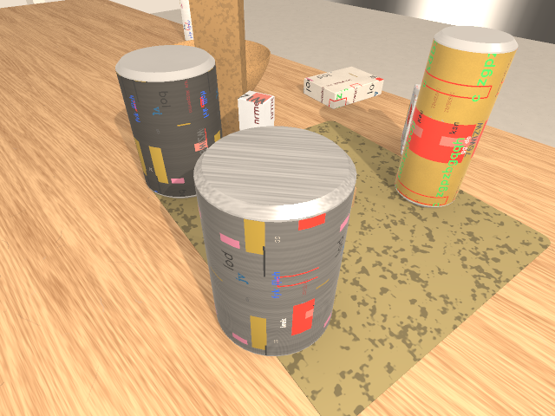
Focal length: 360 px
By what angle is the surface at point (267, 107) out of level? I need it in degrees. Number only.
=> 90
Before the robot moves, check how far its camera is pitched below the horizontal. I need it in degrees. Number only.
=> 40
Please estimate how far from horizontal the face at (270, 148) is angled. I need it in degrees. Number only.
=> 0
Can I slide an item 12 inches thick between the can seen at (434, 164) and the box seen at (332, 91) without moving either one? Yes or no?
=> No.
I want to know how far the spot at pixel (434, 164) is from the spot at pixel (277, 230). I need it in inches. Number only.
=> 8
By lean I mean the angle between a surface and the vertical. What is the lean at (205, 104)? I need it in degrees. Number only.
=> 0
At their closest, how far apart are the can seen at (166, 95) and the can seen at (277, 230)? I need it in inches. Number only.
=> 4
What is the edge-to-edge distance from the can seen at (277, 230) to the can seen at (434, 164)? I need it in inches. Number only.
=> 5
